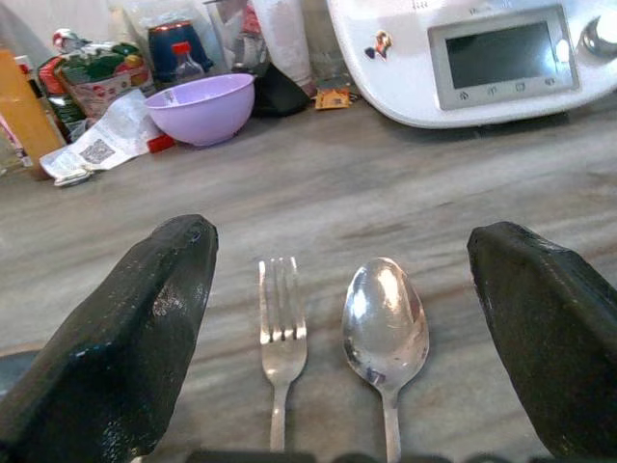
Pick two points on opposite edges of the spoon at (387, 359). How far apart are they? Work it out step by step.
Real span ~ 3.5 cm
Opposite edges: (347, 362), (426, 358)
Apparent span = sqrt((426 - 347)**2 + (362 - 358)**2) = 79 px
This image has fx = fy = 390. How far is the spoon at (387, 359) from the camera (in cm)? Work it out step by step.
Depth = focal length * real span / apparent span = 390 * 3.5 / 79 = 17.3 cm
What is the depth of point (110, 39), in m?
0.57
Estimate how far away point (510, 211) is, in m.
0.26
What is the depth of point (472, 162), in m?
0.33
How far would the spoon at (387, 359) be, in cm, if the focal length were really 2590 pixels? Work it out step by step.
Depth = focal length * real span / apparent span = 2590 * 3.5 / 79 = 114.7 cm
